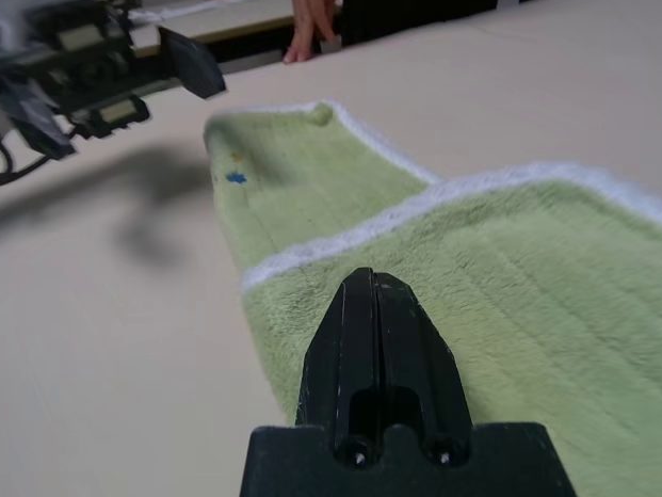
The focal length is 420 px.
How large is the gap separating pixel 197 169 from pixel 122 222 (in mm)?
77

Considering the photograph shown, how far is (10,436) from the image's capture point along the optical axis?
6.36 inches

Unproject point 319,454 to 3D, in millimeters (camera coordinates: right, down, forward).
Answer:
(-2, 30, 61)

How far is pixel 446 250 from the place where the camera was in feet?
0.52

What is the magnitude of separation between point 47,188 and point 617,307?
0.40m

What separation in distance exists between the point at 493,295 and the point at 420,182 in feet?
0.40

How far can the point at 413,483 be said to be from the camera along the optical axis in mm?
56

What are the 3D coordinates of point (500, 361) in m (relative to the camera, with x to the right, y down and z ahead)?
(0.053, 0.035, 0.131)

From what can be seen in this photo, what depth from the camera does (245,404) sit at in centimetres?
15.8

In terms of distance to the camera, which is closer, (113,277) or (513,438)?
(513,438)

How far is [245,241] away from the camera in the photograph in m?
0.22

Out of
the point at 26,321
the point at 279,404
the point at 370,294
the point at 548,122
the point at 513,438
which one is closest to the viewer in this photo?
the point at 513,438

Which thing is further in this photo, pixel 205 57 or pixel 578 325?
pixel 205 57

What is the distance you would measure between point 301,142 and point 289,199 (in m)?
0.08

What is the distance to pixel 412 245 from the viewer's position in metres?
0.16

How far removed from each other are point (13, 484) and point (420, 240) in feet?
0.56

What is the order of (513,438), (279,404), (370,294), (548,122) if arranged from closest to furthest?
(513,438) < (370,294) < (279,404) < (548,122)

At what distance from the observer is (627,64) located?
38.6 cm

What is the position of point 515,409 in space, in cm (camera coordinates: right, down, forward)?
(5.2, 4.5, 11.9)

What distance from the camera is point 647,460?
0.11 m

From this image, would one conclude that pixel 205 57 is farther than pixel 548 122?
No

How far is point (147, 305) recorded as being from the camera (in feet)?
0.70

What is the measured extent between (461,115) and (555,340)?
0.851 ft
